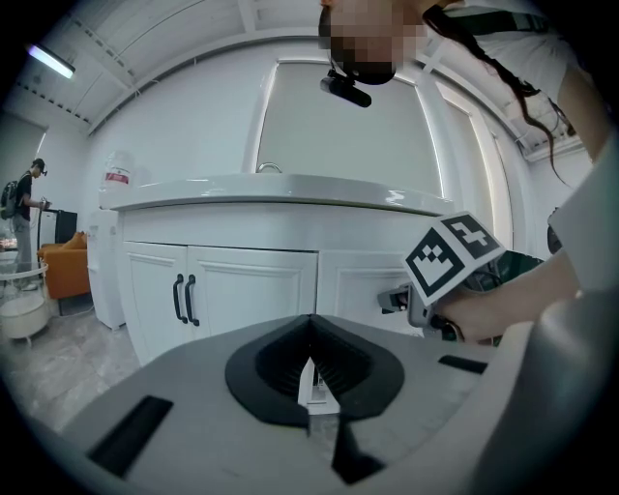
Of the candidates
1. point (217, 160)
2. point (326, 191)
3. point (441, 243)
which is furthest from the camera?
point (217, 160)

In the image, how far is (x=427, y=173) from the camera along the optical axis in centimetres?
94.0

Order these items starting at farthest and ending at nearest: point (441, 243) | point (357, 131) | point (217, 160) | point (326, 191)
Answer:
point (357, 131)
point (217, 160)
point (326, 191)
point (441, 243)

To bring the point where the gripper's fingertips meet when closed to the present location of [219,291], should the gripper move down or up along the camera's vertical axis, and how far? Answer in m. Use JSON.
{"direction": "down", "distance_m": 0.045}

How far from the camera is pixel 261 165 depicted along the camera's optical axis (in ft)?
2.015

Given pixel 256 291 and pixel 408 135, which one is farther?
pixel 408 135

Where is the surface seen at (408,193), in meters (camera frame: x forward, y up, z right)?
(0.272, 0.112, 0.218)

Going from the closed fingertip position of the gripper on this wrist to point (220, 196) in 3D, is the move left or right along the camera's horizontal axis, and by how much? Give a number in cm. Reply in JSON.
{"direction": "left", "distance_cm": 17.8}

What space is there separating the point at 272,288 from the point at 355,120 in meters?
1.322

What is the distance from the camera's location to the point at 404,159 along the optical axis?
931 millimetres

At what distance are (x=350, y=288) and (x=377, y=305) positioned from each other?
0.246 feet

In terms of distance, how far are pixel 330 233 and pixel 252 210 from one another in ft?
0.518

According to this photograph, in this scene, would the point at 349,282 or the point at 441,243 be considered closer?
the point at 441,243

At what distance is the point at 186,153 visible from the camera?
2.355 feet

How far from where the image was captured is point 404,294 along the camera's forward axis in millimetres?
173

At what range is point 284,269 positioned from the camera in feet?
0.908

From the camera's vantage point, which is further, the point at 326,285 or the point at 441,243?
the point at 326,285

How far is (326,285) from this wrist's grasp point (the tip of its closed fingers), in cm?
17.1

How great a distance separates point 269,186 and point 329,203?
11.7cm

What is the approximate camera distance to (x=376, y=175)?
928mm

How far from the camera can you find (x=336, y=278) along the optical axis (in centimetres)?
27.7

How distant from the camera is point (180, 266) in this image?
267 millimetres

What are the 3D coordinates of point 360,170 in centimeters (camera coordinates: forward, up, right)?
(92.5, 52.3, 36.1)

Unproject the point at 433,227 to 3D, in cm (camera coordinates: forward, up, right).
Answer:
(11.9, 1.8, 12.5)

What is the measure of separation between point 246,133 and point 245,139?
46 mm

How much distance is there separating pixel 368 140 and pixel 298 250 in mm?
1133

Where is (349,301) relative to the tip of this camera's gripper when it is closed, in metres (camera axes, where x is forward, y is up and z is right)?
(0.167, -0.060, 0.075)
